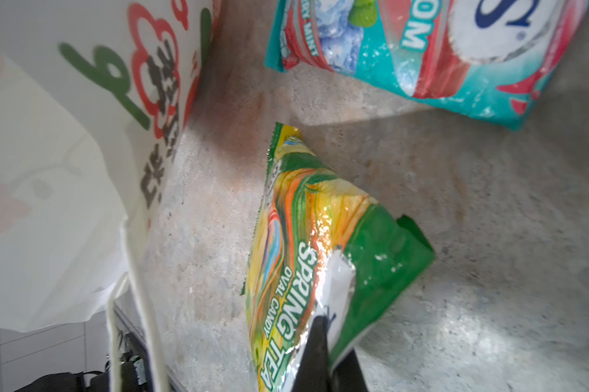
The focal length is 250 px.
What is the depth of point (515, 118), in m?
0.091
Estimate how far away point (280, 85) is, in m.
0.193
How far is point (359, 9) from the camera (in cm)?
11.2
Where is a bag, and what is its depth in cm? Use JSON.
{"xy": [450, 26], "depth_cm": 9.7}
